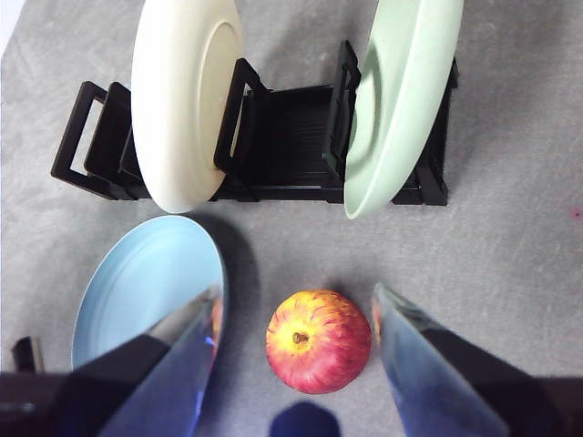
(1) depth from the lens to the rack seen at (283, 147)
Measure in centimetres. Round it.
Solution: 41
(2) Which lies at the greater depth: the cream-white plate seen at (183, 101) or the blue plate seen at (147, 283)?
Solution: blue plate
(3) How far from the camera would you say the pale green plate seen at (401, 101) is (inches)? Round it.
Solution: 7
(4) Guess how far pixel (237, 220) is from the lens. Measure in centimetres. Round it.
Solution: 41
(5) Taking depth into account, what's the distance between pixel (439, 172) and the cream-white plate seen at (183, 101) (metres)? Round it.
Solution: 0.19
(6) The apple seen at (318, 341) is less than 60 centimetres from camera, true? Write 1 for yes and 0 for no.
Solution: 1
